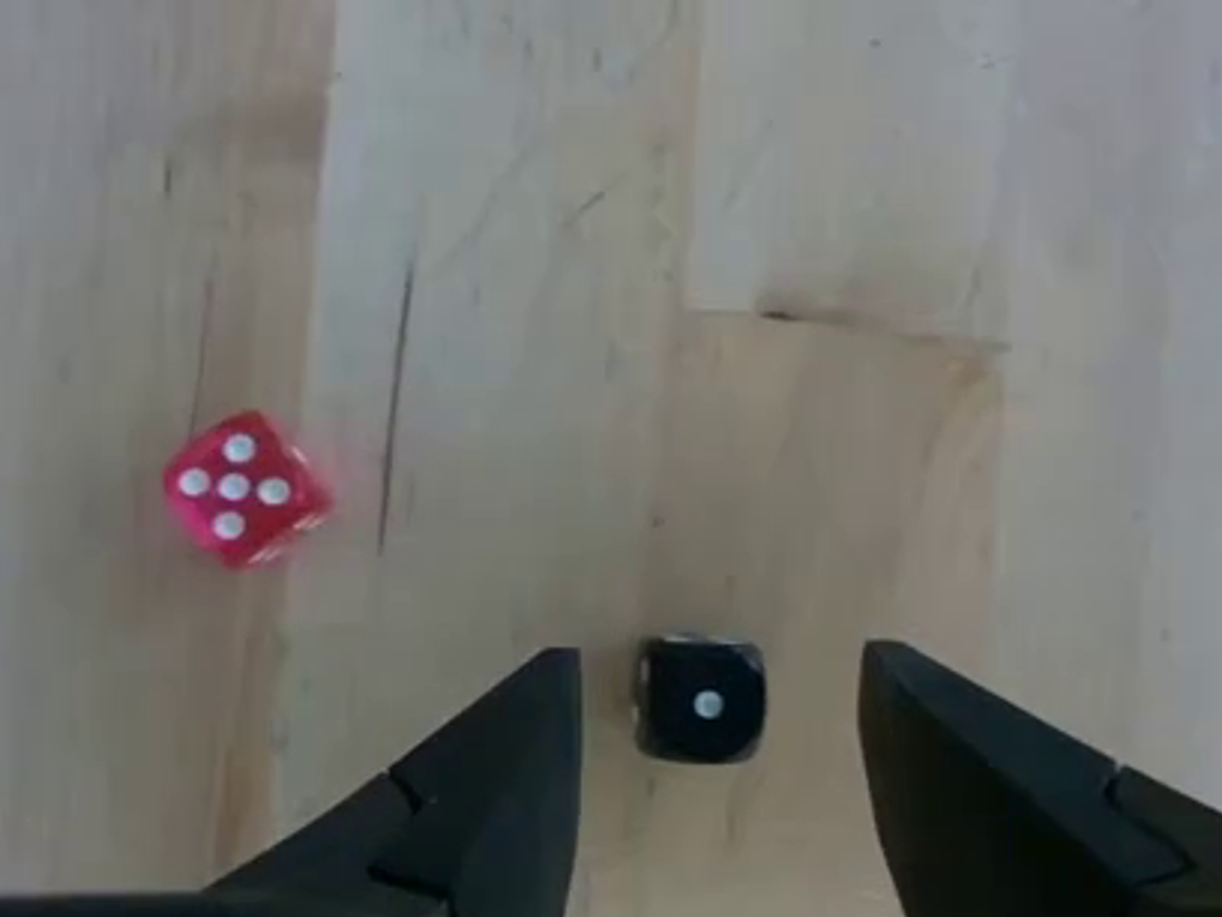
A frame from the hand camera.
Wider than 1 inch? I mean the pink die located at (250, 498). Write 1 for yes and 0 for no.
0
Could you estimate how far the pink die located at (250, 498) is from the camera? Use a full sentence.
The pink die located at (250, 498) appears at a camera distance of 4.2 inches.
